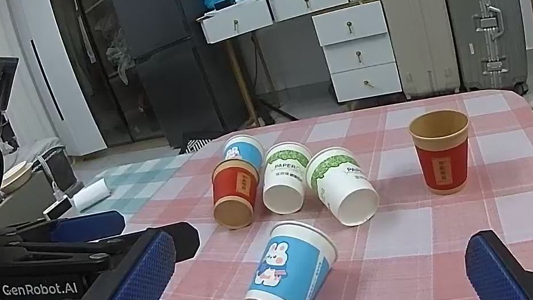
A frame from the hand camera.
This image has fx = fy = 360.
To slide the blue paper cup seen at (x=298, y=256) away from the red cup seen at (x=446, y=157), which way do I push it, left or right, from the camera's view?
left
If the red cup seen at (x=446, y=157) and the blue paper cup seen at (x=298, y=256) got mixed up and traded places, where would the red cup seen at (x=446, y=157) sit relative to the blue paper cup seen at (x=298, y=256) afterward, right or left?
left
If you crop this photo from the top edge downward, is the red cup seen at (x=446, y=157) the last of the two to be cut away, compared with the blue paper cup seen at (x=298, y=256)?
no
